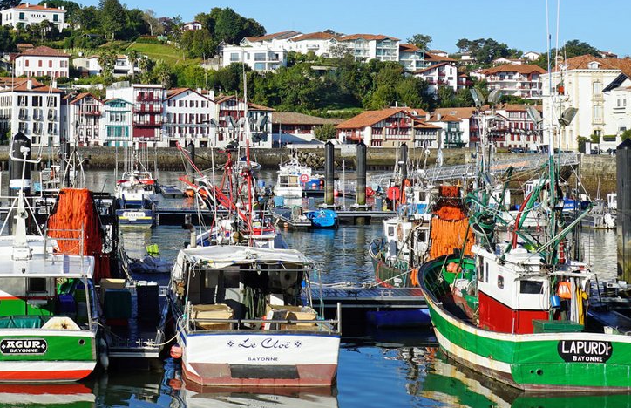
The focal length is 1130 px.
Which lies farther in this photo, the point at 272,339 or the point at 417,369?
the point at 417,369

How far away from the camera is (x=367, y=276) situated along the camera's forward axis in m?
42.7

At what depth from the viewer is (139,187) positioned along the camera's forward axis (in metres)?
69.7

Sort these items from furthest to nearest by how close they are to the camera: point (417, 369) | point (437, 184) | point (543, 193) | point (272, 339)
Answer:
point (437, 184) → point (543, 193) → point (417, 369) → point (272, 339)

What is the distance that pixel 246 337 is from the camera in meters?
21.3

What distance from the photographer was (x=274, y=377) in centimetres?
2164

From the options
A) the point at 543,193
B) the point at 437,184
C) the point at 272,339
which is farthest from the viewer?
the point at 437,184

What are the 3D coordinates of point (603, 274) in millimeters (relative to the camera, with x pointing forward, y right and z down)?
(44082, 11319, 2758)

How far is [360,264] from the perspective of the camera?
46.6 meters

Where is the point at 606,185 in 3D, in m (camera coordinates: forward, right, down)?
(75.73, 19.65, -1.26)

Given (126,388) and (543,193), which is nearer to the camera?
(126,388)

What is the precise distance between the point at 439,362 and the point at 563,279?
486 cm

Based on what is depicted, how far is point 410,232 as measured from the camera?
150 ft

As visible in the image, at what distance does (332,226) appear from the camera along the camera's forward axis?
61907mm

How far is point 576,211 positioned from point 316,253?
12.8 meters

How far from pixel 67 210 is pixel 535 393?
1342cm

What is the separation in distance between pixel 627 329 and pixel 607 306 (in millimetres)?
4810

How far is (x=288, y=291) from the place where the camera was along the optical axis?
2407 centimetres

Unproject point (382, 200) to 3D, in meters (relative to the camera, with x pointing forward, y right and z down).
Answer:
(75.23, 4.46, -0.26)

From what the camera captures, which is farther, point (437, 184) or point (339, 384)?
point (437, 184)

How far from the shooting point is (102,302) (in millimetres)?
27278

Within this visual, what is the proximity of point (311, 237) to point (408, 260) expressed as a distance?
1554cm

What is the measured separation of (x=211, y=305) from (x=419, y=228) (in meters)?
21.1
